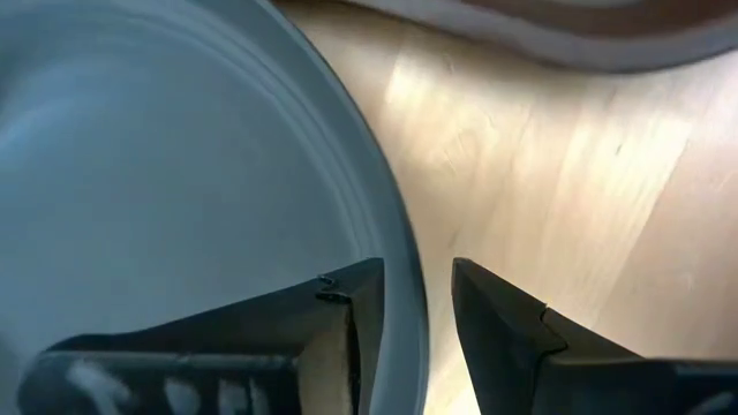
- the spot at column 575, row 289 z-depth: 12.7 centimeters
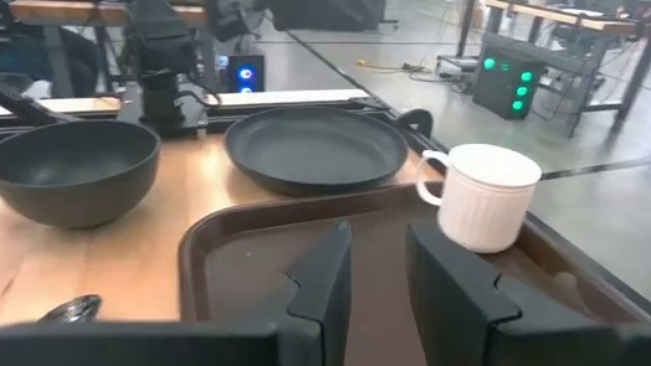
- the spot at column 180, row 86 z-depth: 61.4 centimeters
